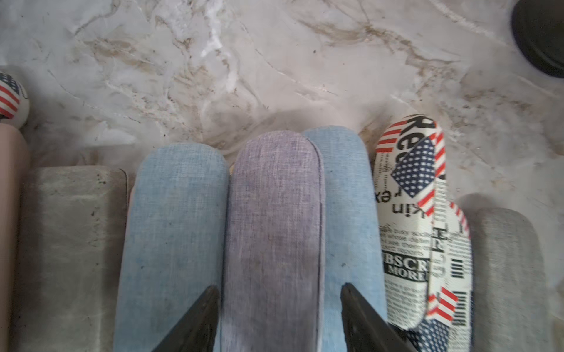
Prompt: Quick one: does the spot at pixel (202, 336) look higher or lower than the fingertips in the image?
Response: lower

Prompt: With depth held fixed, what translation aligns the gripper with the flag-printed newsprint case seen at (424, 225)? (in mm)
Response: right: 101, then up: 1

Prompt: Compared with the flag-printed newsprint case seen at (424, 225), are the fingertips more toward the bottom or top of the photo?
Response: bottom

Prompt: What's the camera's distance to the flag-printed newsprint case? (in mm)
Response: 138

